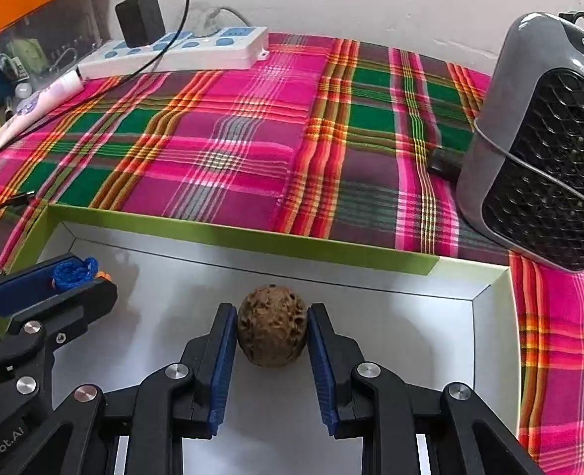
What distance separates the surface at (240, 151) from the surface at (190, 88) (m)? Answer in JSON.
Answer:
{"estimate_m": 0.116}
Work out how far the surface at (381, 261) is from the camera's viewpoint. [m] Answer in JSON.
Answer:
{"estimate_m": 0.122}
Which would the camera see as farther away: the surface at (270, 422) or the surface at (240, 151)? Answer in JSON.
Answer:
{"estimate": "surface at (240, 151)"}
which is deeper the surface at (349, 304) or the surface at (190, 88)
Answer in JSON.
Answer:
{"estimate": "surface at (190, 88)"}
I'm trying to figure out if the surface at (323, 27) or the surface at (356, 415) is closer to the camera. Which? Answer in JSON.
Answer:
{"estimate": "surface at (356, 415)"}
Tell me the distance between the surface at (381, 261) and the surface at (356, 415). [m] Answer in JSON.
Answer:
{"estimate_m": 0.067}
